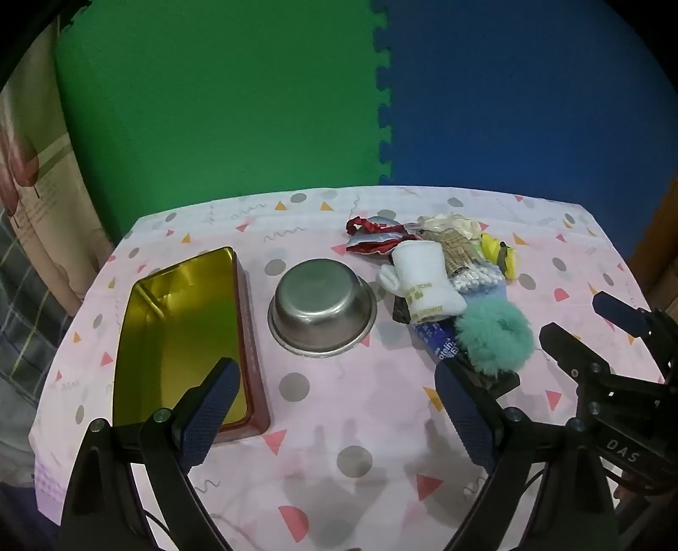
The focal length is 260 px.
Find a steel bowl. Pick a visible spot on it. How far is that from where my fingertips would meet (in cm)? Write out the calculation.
Where the fingertips would meet: at (336, 355), depth ~ 13.1 cm
Steel bowl: at (321, 310), depth ~ 25.9 cm
Ahead = object depth - fingertip depth = 25.9 - 13.1 = 12.8 cm
Right of the fingertips ~ -1.5 cm
Down from the fingertips ~ -1.2 cm
Straight-line distance = sqrt(ahead**2 + right**2 + down**2) = sqrt(12.8**2 + (-1.5)**2 + (-1.2)**2) = 12.9 cm
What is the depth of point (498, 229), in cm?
37.5
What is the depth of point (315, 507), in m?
0.167
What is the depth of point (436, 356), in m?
0.254
